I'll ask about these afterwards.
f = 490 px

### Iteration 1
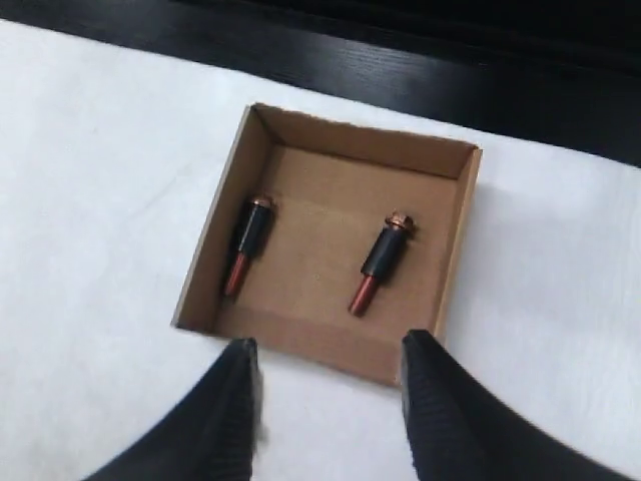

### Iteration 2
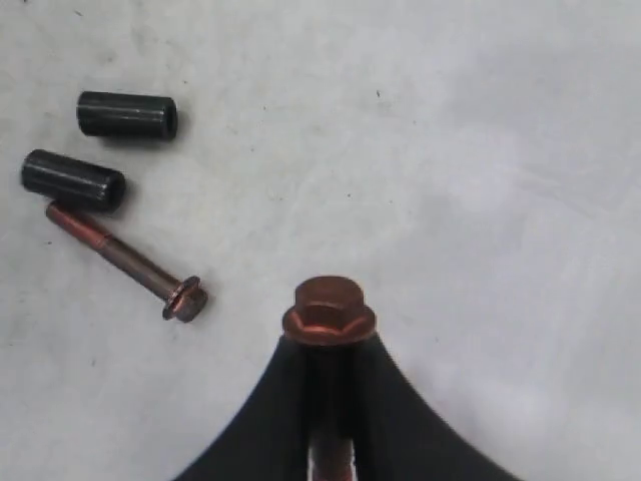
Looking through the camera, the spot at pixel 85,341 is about 20.6 centimeters away.
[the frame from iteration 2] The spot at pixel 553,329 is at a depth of 20.9 centimeters.
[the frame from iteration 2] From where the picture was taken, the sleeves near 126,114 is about 18.8 centimeters away.
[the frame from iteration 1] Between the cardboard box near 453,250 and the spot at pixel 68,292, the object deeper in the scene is the spot at pixel 68,292.
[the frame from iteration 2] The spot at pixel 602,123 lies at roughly 20.7 centimeters from the camera.
